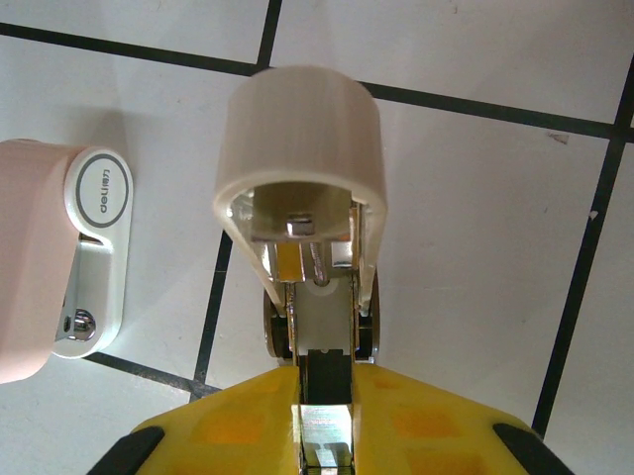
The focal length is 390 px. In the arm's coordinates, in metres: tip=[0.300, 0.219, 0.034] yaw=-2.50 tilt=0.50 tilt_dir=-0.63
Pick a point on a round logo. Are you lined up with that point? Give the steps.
Round logo: pixel (103, 190)
Where the gripper would land: (325, 385)
Error right in the image ≈ -0.063 m
Error up in the image ≈ 0.051 m
Image right, in the arm's axes = (cos(yaw), sin(yaw)) = (cos(-2.50), sin(-2.50)) = (-0.801, -0.598)
Image up, in the arm's axes = (-sin(yaw), cos(yaw)) = (0.598, -0.801)
Move = error right * image right + error up * image up = -0.063 * (-0.801, -0.598) + 0.051 * (0.598, -0.801) = (0.081, -0.003) m
Goal = tip + move = (0.300, 0.219) + (0.081, -0.003) = (0.381, 0.216) m
Distance to move = sqrt(0.081^2 + (-0.003)^2) = 0.081 m
Lined up (within 0.02 m)? 0.081 >= 0.02, so no
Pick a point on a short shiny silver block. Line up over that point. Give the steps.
Short shiny silver block: pixel (327, 433)
Where the gripper would land: (325, 385)
Error right in the image ≈ 0.000 m
Error up in the image ≈ -0.011 m
Image right, in the arm's axes = (cos(yaw), sin(yaw)) = (cos(-2.50), sin(-2.50)) = (-0.801, -0.598)
Image up, in the arm's axes = (-sin(yaw), cos(yaw)) = (0.598, -0.801)
Move = error right * image right + error up * image up = 0.000 * (-0.801, -0.598) + (-0.011) * (0.598, -0.801) = (-0.007, 0.009) m
Goal = tip + move = (0.300, 0.219) + (-0.007, 0.009) = (0.293, 0.228) m
Distance to move = sqrt((-0.007)^2 + 0.009^2) = 0.011 m
Lined up already (within 0.02 m)? 0.011 < 0.02, so yes
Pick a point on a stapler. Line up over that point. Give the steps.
Stapler: pixel (300, 139)
Where the gripper would land: (325, 385)
Error right in the image ≈ 0.005 m (measured parallel to the ground, though from here the point appears left of the landing spot)
Error up in the image ≈ 0.048 m
Image right, in the arm's axes = (cos(yaw), sin(yaw)) = (cos(-2.50), sin(-2.50)) = (-0.801, -0.598)
Image up, in the arm's axes = (-sin(yaw), cos(yaw)) = (0.598, -0.801)
Move = error right * image right + error up * image up = 0.005 * (-0.801, -0.598) + 0.048 * (0.598, -0.801) = (0.025, -0.041) m
Goal = tip + move = (0.300, 0.219) + (0.025, -0.041) = (0.325, 0.178) m
Distance to move = sqrt(0.025^2 + (-0.041)^2) = 0.048 m
Lined up already (within 0.02 m)? 0.048 >= 0.02, so no
